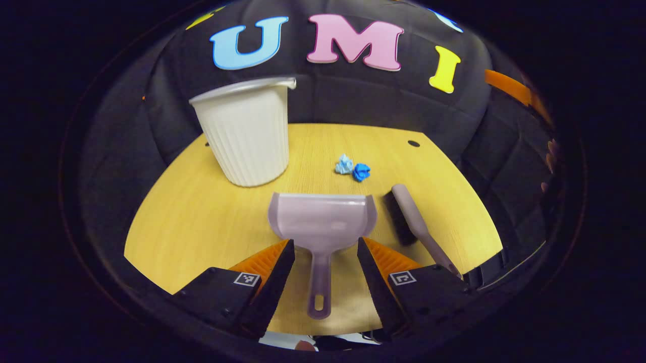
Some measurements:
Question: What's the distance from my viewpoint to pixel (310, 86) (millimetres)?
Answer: 449 millimetres

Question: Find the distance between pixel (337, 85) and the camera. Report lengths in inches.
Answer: 16.8 inches

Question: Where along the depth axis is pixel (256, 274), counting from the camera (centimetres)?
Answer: 8.6 centimetres

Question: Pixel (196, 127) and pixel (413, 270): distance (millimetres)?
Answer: 868 millimetres

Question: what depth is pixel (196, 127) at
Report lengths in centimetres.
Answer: 52.0 centimetres

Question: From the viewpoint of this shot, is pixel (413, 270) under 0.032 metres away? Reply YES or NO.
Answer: NO

